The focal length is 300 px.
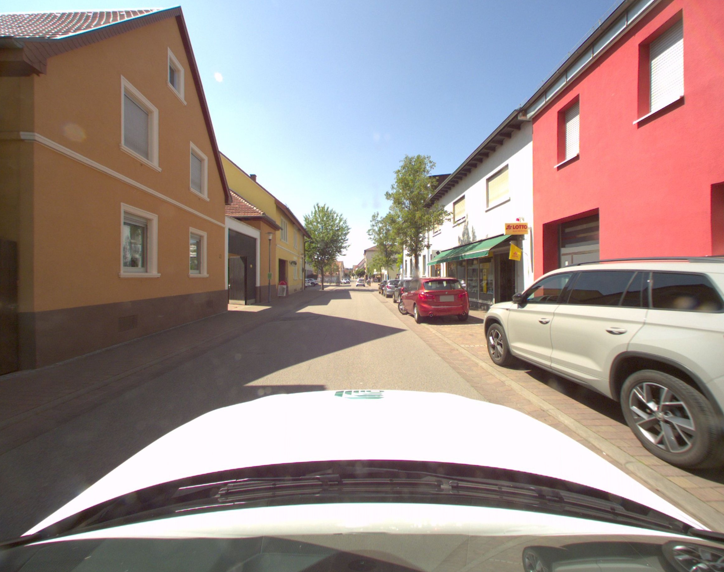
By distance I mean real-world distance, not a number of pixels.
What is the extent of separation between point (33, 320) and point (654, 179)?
11.8 m

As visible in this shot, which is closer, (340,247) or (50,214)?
(50,214)

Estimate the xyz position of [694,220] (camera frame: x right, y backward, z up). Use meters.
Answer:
(5.72, -5.36, 1.12)

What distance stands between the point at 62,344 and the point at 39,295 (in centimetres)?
103

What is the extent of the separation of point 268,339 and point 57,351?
3.64 meters

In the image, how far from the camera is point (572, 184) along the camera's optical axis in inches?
328

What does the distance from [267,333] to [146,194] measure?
16.8 feet

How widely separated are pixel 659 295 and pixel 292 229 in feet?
99.9

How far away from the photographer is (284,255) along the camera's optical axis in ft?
90.0

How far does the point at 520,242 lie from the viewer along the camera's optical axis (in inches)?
439

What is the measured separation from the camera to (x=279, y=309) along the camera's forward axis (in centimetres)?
1472

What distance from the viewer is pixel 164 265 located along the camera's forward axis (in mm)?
9192

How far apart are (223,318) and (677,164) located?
12.2 meters

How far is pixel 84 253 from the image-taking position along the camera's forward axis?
6161 millimetres

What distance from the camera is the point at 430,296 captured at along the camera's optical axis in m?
10.1

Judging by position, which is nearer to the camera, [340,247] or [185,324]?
[185,324]

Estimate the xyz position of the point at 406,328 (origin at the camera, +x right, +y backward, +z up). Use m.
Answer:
(1.22, -8.66, -1.18)

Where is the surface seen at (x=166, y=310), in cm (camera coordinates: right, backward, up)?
(-604, -930, -73)

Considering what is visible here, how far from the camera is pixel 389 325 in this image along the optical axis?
932cm

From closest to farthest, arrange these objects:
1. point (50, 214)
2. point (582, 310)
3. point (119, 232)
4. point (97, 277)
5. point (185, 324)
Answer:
point (582, 310)
point (50, 214)
point (97, 277)
point (119, 232)
point (185, 324)

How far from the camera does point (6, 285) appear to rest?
4913 millimetres

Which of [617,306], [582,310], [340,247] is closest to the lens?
[617,306]
